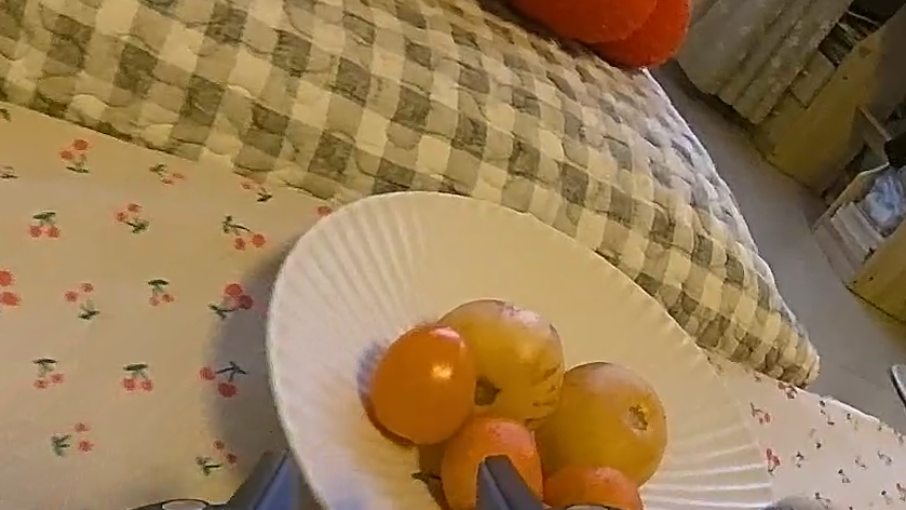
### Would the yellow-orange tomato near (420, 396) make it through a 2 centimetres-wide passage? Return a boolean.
false

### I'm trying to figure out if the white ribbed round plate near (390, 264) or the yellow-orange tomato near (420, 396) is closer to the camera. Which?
yellow-orange tomato

